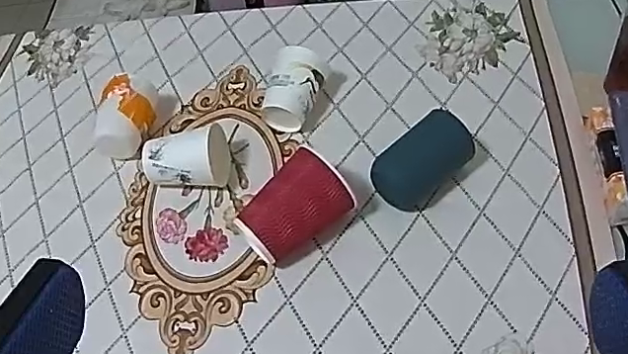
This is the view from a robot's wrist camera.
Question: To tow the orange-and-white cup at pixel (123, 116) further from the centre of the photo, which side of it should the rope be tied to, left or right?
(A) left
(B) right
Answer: A

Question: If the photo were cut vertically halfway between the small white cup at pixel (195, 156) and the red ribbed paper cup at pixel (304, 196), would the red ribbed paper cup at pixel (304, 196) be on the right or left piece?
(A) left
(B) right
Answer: B

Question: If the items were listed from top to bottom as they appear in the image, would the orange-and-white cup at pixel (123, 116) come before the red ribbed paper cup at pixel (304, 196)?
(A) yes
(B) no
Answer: A

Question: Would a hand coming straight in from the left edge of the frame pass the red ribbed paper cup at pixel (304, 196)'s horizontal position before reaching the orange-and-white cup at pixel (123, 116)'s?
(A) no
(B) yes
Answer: A

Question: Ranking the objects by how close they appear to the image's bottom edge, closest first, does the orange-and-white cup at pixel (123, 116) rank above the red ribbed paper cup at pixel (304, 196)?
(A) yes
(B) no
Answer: B

